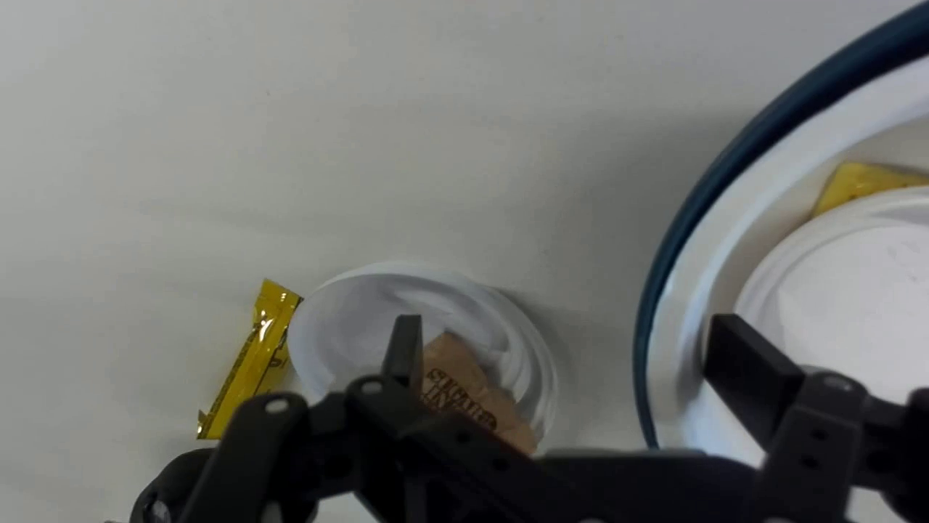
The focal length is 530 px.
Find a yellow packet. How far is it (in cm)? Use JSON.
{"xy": [856, 185], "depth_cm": 16.3}
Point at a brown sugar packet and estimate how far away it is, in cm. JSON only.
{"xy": [472, 384], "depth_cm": 22.3}
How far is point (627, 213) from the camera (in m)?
0.198
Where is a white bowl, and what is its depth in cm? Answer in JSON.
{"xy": [689, 282], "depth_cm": 14.9}
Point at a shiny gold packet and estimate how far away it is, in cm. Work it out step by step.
Position in the image: (255, 365)
Edge pixels: (236, 360), (281, 383)
Apparent span = sqrt((281 - 236)^2 + (383 - 360)^2) = 51 px
Real span ≈ 2.5 cm
Depth = focal length * real span / apparent span = 530 * 2.5 / 51 = 26.0 cm
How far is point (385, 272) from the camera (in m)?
0.193
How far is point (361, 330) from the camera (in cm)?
22.3
